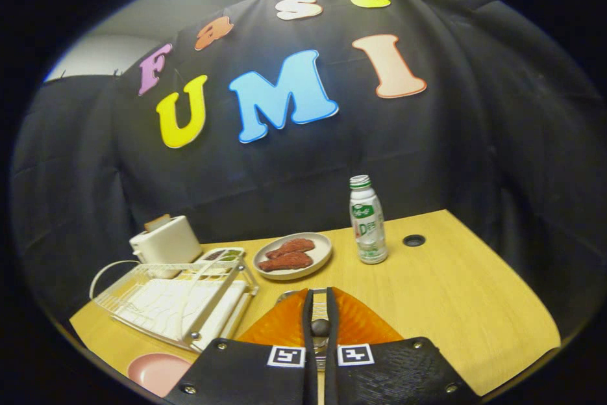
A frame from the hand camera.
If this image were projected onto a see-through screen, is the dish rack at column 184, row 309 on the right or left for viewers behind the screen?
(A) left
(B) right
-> B
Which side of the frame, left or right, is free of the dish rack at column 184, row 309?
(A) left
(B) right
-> B
